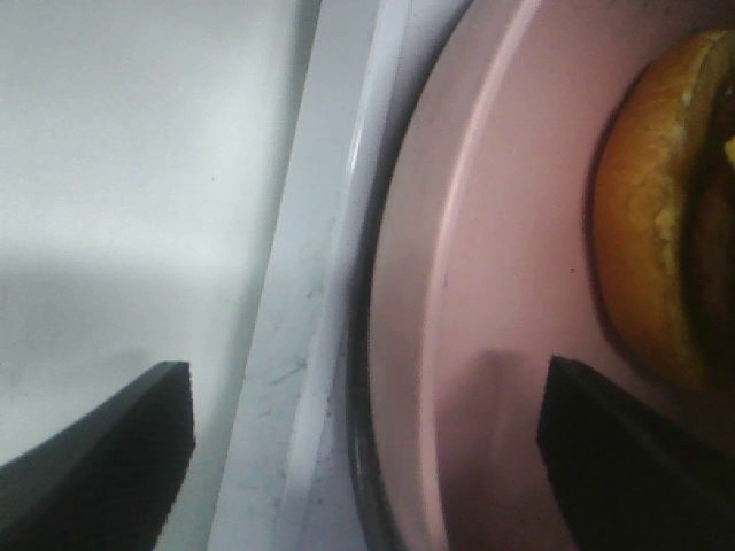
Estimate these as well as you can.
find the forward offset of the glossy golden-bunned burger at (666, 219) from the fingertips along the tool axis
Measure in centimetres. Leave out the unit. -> 4.3
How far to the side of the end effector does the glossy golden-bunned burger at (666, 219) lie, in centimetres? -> 8.0 right
